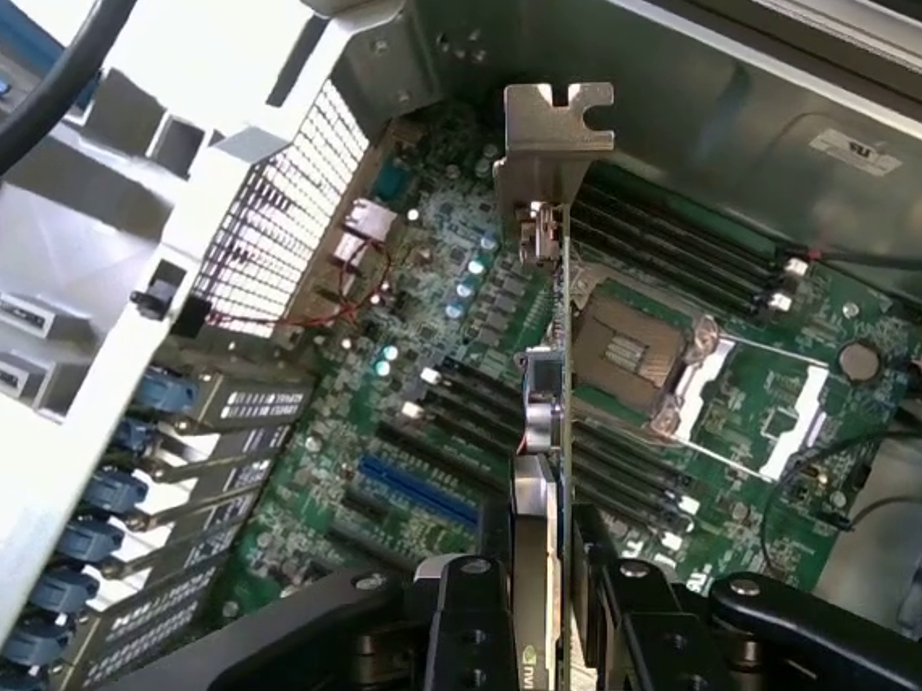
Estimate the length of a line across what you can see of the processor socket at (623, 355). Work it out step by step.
Real span ≈ 4.7 cm
Edges: (606, 393), (644, 314)
Span in pixels = √((644 - 606)² + (393 - 314)²) = 88 px
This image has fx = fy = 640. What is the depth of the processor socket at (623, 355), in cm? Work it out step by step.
Distance = focal length × real span / span in pixels = 640 × 4.7 / 88 = 34.2 cm
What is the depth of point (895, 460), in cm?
33.8
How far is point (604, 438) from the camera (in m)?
0.335
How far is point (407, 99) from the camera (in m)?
0.290
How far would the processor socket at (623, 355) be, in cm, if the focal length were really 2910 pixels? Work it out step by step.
Distance = focal length × real span / span in pixels = 2910 × 4.7 / 88 = 155.4 cm
